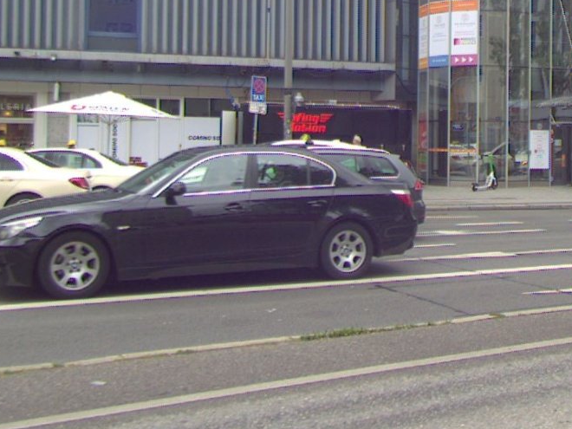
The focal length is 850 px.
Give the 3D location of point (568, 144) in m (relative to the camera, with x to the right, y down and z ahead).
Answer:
(10.19, -2.38, 29.74)

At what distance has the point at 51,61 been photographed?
106 ft

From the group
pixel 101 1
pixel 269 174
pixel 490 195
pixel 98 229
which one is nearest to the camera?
pixel 98 229

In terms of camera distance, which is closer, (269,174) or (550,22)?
(269,174)

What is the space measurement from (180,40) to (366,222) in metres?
24.2

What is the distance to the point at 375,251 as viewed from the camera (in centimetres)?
969

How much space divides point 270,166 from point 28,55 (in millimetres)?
25024

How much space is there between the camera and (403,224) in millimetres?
9935

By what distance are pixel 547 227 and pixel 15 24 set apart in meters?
24.1

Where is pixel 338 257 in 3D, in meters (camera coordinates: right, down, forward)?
(0.64, 0.49, 10.25)

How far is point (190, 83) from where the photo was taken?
113ft

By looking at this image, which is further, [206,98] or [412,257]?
[206,98]

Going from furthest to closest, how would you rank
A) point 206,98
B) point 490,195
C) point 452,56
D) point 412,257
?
1. point 206,98
2. point 452,56
3. point 490,195
4. point 412,257

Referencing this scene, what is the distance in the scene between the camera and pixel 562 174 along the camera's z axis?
30291 mm

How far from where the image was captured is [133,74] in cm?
3402

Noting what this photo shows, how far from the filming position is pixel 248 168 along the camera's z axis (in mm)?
10657

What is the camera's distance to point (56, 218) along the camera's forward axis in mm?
8713

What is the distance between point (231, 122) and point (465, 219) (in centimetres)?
1596

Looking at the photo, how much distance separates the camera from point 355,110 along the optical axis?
1159 inches

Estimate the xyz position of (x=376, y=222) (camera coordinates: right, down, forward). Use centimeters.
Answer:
(105, 9, 974)

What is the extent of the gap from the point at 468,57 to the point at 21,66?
16353 millimetres

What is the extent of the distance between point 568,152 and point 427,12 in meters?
7.06

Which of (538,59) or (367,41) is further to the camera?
(367,41)
